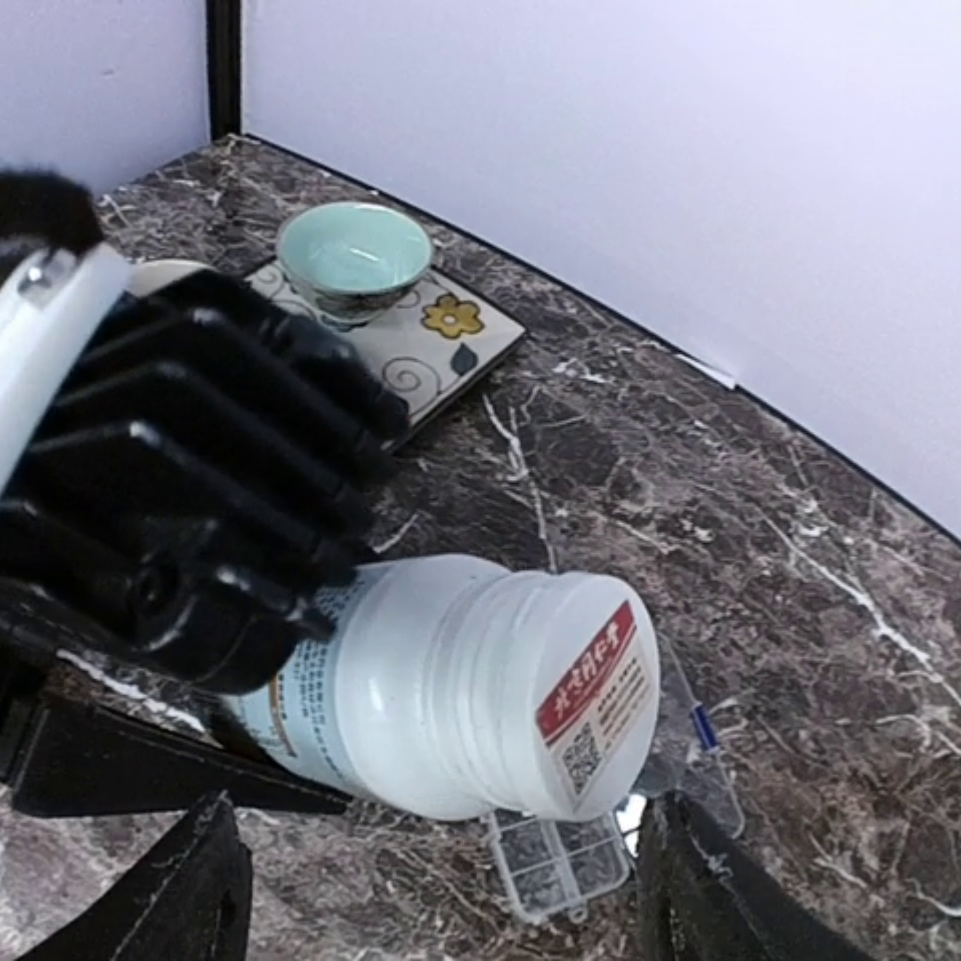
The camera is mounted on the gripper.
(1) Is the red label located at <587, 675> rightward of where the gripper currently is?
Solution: Yep.
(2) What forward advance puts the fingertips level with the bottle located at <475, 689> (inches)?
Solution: About 0.5in.
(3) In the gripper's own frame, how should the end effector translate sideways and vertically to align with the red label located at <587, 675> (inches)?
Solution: 0.8in right, 0.8in up.
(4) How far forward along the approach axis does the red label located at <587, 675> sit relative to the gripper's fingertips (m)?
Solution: About 0.013m.
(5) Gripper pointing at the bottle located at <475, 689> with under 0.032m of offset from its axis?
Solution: Yep.
